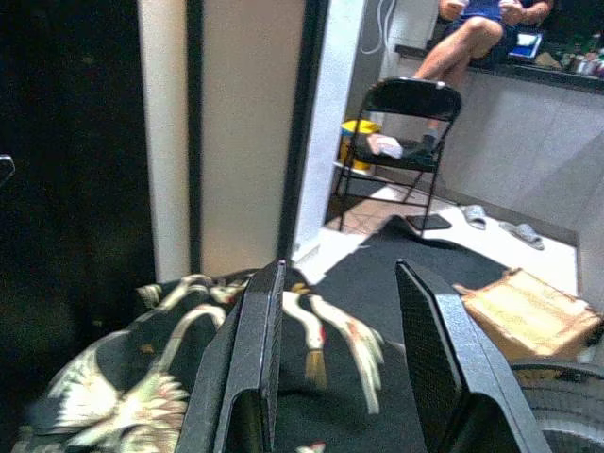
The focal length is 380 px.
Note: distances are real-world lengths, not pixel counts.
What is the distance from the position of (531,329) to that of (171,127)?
107.6 centimetres

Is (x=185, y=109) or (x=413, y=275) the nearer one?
(x=413, y=275)

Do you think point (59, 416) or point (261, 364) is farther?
point (59, 416)

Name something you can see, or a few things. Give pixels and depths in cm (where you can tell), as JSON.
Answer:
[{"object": "seated person", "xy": [477, 27], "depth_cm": 153.2}, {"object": "folding chair", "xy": [401, 132]}]

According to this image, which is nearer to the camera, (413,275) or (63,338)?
(413,275)

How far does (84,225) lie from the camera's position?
43.4 cm

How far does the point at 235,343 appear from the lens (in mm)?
77

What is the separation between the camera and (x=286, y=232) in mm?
1284

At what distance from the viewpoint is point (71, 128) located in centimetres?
38.7

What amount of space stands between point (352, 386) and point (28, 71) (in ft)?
1.295

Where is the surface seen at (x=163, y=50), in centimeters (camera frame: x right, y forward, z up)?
(-30.8, 84.4, 37.7)

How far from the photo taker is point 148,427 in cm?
29.0

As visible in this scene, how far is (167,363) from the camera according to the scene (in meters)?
0.318

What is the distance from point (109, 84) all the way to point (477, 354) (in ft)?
1.448

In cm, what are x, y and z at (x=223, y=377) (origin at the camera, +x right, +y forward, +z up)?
(-1.5, 7.0, -2.9)

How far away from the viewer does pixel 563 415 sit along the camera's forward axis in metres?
0.425

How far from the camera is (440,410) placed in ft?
0.252

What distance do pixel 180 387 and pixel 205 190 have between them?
0.833m
